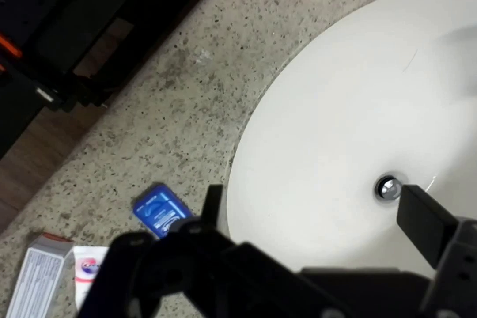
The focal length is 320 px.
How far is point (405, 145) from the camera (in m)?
0.494
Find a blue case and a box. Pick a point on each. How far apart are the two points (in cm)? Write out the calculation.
Blue case: at (159, 209), depth ≈ 32.6 cm
Box: at (49, 248), depth ≈ 31.4 cm
Difference across the image ≈ 10.9 cm
Depth difference = 32.6 - 31.4 = 1.2 cm
Distance = √(difference across the image² + depth difference²) = √(10.9² + 1.2²) = 11.0 cm
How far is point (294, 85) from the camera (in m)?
0.338
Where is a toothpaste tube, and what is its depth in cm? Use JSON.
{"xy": [88, 254], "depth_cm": 34.3}
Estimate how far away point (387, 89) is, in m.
0.386
